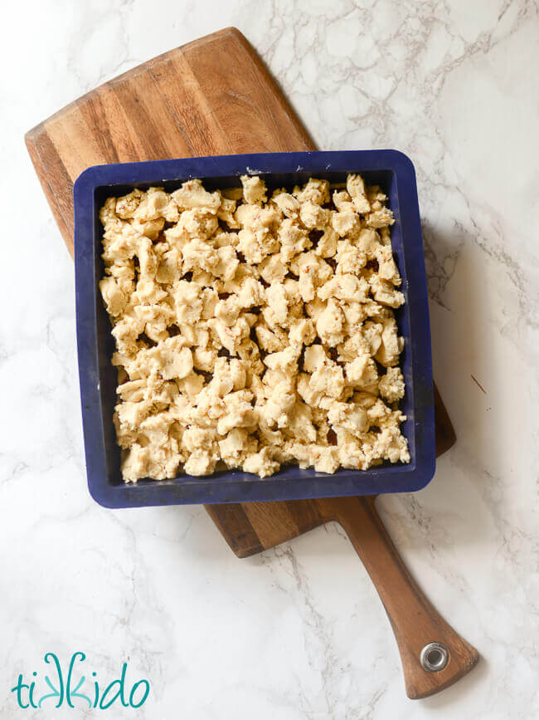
Question: How wide does the wooden cutting board measure?
Answer: 19.2 cm

Question: Give me the longest visible dimension of the cutting board handle.
Answer: 16.2 cm

Question: Before I pick it up, is the square baking pan located at (104, 347) wider than 10 cm? (yes/no)
Answer: yes

Question: Can u tell how long the wooden cutting board is
Answer: 50.7 cm

